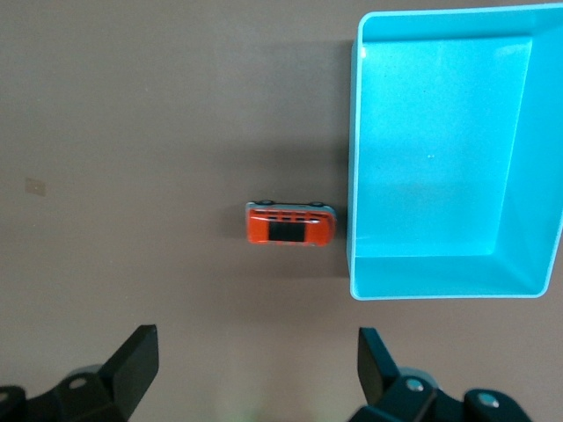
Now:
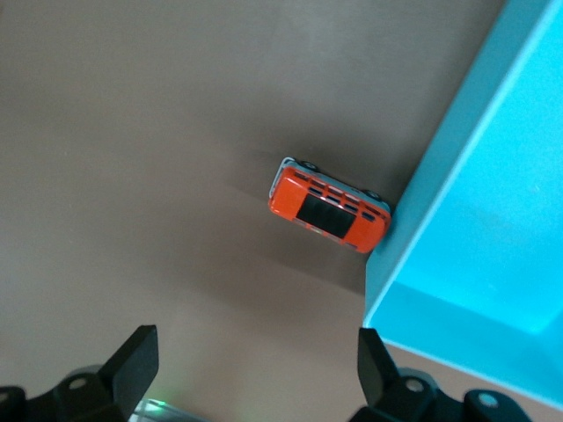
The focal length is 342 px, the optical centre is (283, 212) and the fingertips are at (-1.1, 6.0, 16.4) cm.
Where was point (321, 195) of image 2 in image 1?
[277, 219]
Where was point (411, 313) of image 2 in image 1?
[383, 275]
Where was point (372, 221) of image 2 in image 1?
[318, 222]
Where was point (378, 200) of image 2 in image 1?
[320, 206]
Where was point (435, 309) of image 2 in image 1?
[401, 266]
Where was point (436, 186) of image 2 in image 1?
[352, 181]
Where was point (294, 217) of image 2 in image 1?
[267, 240]
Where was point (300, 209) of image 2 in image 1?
[269, 234]
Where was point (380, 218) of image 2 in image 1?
[323, 218]
